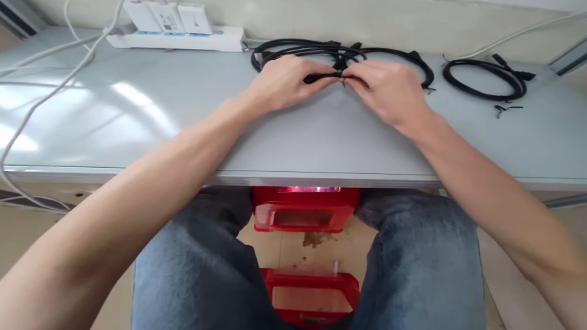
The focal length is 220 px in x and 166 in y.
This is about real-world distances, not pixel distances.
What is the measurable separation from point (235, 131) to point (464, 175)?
27.7 cm

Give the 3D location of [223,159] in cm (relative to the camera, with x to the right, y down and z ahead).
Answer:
(-8.1, -1.1, 27.0)

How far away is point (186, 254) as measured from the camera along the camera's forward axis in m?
0.33

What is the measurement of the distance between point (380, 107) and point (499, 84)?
0.33m

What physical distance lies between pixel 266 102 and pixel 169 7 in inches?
11.97

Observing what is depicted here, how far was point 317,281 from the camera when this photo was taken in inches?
29.42

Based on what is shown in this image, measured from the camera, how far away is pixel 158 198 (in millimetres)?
222

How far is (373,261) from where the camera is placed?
43.8cm

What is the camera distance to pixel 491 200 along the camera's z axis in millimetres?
230

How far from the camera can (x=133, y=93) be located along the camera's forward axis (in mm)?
652

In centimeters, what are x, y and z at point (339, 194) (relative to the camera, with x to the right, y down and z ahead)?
(12.1, 10.0, 57.9)

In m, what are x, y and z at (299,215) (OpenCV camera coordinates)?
(0.029, 0.253, 0.903)

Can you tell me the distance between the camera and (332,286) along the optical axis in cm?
75.1

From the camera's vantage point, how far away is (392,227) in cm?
39.1

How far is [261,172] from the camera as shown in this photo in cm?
28.9
